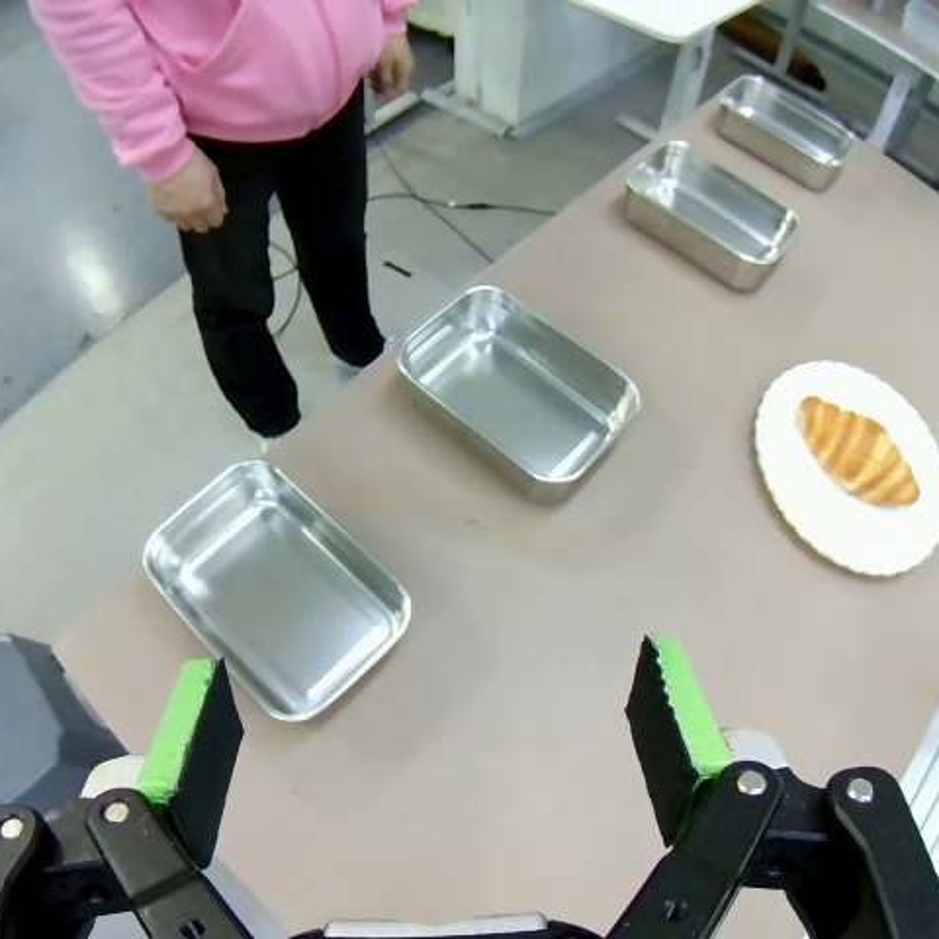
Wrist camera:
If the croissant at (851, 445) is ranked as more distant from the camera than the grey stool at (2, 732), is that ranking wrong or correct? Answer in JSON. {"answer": "wrong"}
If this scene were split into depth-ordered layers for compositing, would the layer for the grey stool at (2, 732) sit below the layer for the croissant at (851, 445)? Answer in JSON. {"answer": "yes"}
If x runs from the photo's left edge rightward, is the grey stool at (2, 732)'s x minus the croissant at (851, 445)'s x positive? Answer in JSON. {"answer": "no"}
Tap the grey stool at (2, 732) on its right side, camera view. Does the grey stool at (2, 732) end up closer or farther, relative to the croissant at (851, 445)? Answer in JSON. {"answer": "farther"}
